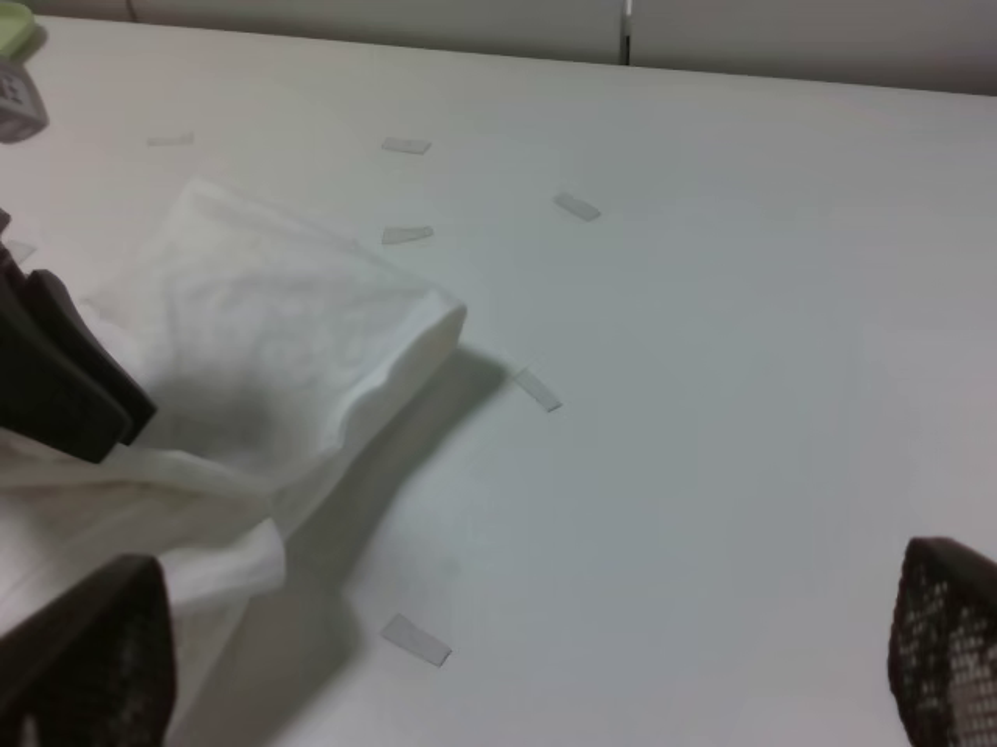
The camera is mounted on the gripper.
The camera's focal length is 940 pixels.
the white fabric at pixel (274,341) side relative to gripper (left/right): left
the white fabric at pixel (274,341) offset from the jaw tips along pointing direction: 0.313 meters
